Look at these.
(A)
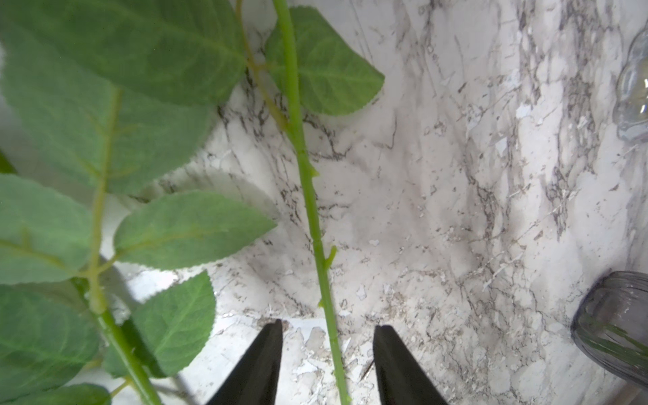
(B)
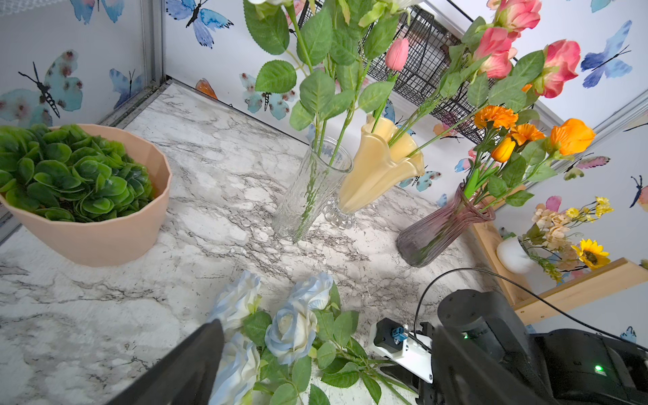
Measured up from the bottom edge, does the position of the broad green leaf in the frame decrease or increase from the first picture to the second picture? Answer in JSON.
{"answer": "increase"}
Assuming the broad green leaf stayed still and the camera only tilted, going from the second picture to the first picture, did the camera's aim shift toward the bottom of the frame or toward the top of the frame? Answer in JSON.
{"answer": "toward the top of the frame"}
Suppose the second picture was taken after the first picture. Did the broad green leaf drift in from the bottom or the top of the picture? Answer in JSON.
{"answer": "the bottom"}
